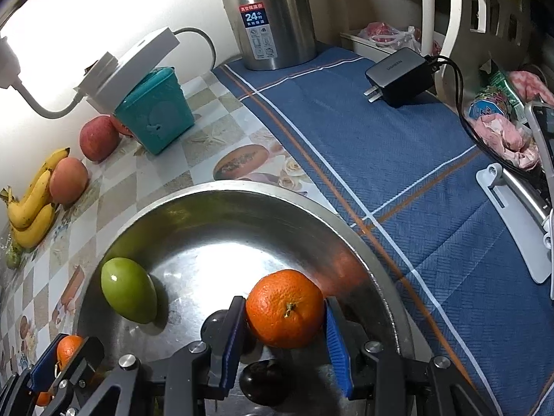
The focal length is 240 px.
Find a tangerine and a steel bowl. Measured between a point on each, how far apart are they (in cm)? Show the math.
Tangerine: at (284, 307), depth ≈ 10.2 cm
Steel bowl: at (205, 242), depth ≈ 16.8 cm
Offset in the image plane ≈ 6.4 cm
Depth offset = 16.8 − 10.2 = 6.6 cm
Distance = √(offset in the image plane² + depth offset²) = √(6.4² + 6.6²) = 9.2 cm
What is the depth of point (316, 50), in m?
0.29
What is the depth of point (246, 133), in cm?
21.9
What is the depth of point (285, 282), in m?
0.11
